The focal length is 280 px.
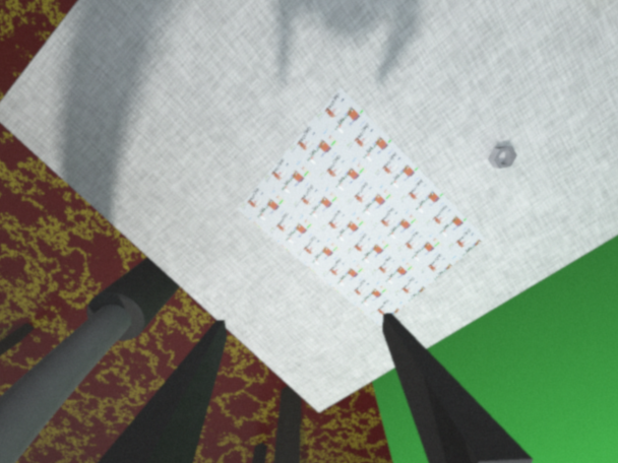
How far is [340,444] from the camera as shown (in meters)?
1.872

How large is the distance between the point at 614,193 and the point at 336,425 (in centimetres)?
195.2

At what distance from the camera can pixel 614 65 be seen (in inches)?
13.73

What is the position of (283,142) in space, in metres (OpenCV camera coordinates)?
(-0.035, -0.117, 0.375)

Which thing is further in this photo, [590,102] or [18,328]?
[18,328]

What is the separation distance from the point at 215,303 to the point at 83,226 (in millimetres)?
1345

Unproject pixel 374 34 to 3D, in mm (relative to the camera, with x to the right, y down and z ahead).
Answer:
(77, -232, 337)

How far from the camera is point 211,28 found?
33.4cm

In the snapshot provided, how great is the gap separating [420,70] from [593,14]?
0.199 meters

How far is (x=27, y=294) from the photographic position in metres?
1.502

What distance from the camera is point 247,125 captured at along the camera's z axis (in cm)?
36.8

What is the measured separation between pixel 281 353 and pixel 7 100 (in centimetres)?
52.0

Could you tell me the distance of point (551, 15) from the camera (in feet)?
1.090

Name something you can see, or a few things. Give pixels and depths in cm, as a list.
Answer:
- nut (507,159): 37.6 cm

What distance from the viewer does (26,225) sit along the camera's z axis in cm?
137.9

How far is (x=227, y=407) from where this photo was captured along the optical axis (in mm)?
1765

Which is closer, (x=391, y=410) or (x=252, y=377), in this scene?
(x=391, y=410)

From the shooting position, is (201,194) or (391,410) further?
(391,410)
